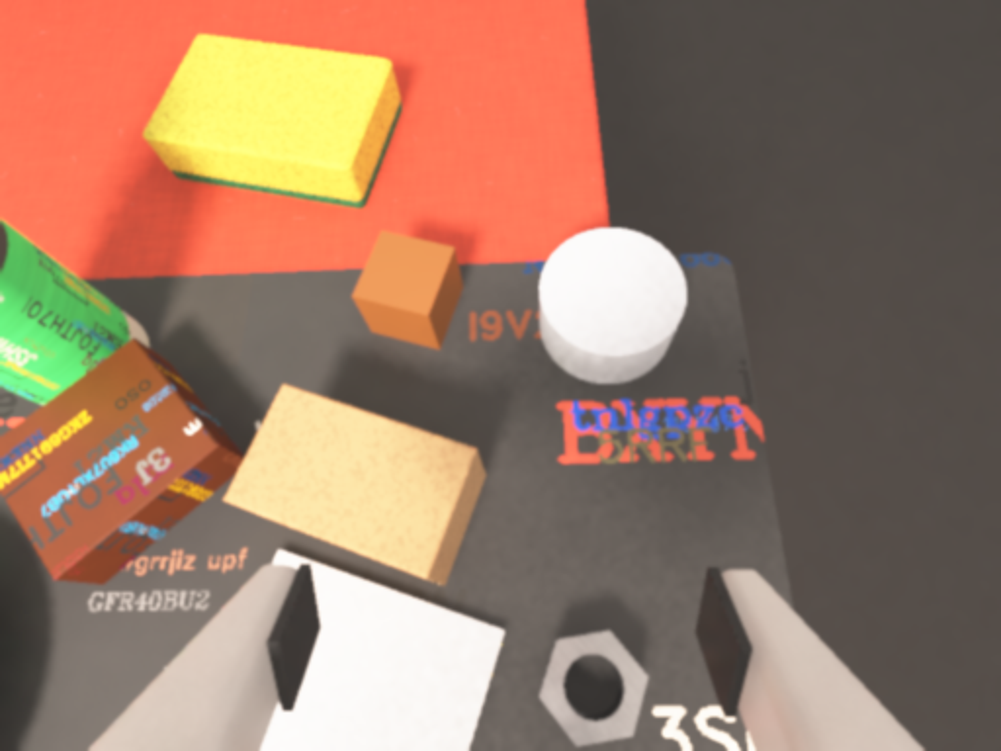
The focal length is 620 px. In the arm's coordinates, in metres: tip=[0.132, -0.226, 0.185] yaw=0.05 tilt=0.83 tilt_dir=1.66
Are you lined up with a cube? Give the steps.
Cube: pixel (409, 288)
Where the gripper would land if lowered straight down: (523, 612)
Error right in the picture ≈ -0.044 m
Error up in the picture ≈ 0.120 m
Picture right, in the arm's axes = (cos(yaw), sin(yaw)) = (cos(0.05), sin(0.05)) = (0.999, 0.050)
Picture up, in the arm's axes = (-sin(yaw), cos(yaw)) = (-0.050, 0.999)
Move = error right * picture right + error up * picture up = -0.044 * (0.999, 0.050) + 0.120 * (-0.050, 0.999) = (-0.050, 0.118) m
New position = tip + move = (0.132, -0.226) + (-0.050, 0.118) = (0.082, -0.108) m
Distance to move = sqrt((-0.050)^2 + 0.118^2) = 0.128 m
Lined up (within 0.02 m)? 0.128 >= 0.02, so no
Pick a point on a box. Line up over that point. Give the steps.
Box: pixel (360, 482)
Where the gripper would land if lowered straight down: (523, 612)
Error right in the picture ≈ -0.054 m
Error up in the picture ≈ 0.041 m
Picture right, in the arm's axes = (cos(yaw), sin(yaw)) = (cos(0.05), sin(0.05)) = (0.999, 0.050)
Picture up, in the arm's axes = (-sin(yaw), cos(yaw)) = (-0.050, 0.999)
Move = error right * picture right + error up * picture up = -0.054 * (0.999, 0.050) + 0.041 * (-0.050, 0.999) = (-0.056, 0.038) m
New position = tip + move = (0.132, -0.226) + (-0.056, 0.038) = (0.076, -0.188) m
Distance to move = sqrt((-0.056)^2 + 0.038^2) = 0.068 m
Lined up already (within 0.02 m)? 0.068 >= 0.02, so no
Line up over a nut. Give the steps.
Nut: pixel (622, 705)
Where the gripper would land if lowered straight down: (523, 612)
Error right in the picture ≈ 0.033 m
Error up in the picture ≈ -0.029 m
Picture right, in the arm's axes = (cos(yaw), sin(yaw)) = (cos(0.05), sin(0.05)) = (0.999, 0.050)
Picture up, in the arm's axes = (-sin(yaw), cos(yaw)) = (-0.050, 0.999)
Move = error right * picture right + error up * picture up = 0.033 * (0.999, 0.050) + (-0.029) * (-0.050, 0.999) = (0.034, -0.027) m
New position = tip + move = (0.132, -0.226) + (0.034, -0.027) = (0.166, -0.253) m
Distance to move = sqrt(0.034^2 + (-0.027)^2) = 0.043 m
Lined up already (within 0.02 m)? 0.043 >= 0.02, so no
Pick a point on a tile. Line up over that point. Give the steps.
Tile: pixel (386, 671)
Where the gripper would land if lowered straight down: (523, 612)
Error right in the picture ≈ -0.050 m
Error up in the picture ≈ -0.021 m
Picture right, in the arm's axes = (cos(yaw), sin(yaw)) = (cos(0.05), sin(0.05)) = (0.999, 0.050)
Picture up, in the arm's axes = (-sin(yaw), cos(yaw)) = (-0.050, 0.999)
Move = error right * picture right + error up * picture up = -0.050 * (0.999, 0.050) + (-0.021) * (-0.050, 0.999) = (-0.049, -0.023) m
New position = tip + move = (0.132, -0.226) + (-0.049, -0.023) = (0.083, -0.249) m
Distance to move = sqrt((-0.049)^2 + (-0.023)^2) = 0.054 m
Lined up already (within 0.02 m)? 0.054 >= 0.02, so no
